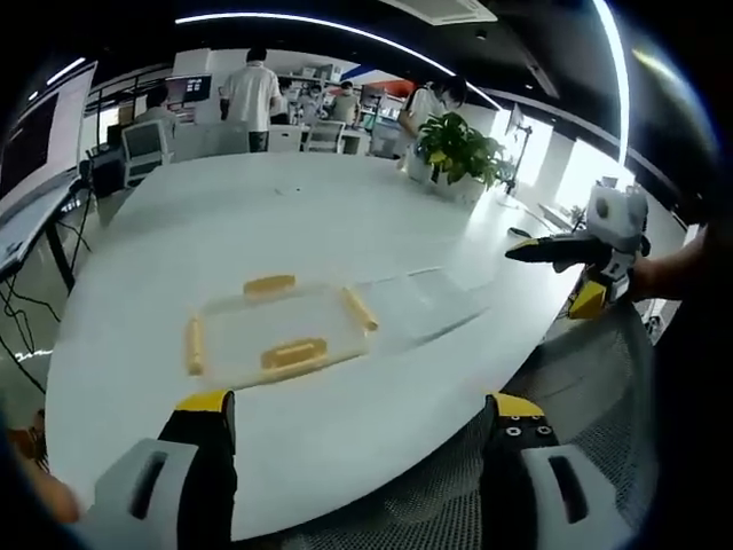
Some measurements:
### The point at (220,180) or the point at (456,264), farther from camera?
the point at (220,180)

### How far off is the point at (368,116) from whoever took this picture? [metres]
3.963 m

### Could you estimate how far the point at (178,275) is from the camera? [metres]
0.264 m

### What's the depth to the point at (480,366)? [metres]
0.259 m

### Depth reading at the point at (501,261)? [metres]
0.510 m

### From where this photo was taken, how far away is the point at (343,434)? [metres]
0.173 m

